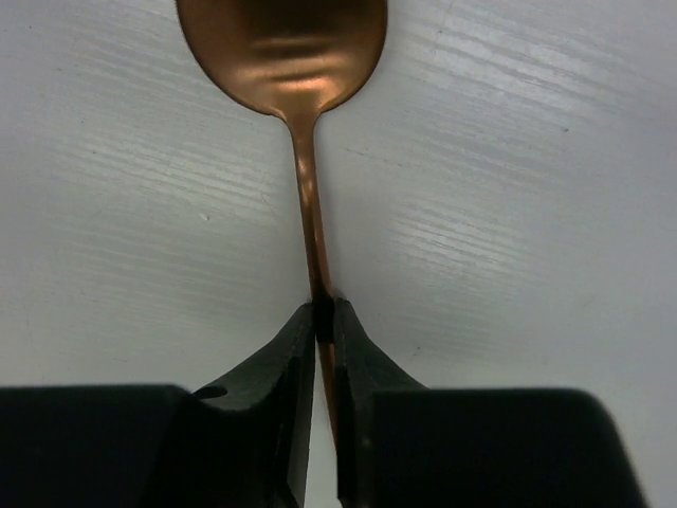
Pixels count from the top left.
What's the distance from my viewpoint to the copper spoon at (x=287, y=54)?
10.4 cm
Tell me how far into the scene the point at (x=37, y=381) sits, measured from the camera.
16.9 cm
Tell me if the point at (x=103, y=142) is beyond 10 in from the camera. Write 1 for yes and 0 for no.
0
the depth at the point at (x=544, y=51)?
10.8 cm
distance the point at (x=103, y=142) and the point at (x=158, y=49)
3.3 cm
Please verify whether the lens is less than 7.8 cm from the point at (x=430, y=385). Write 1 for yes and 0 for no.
0
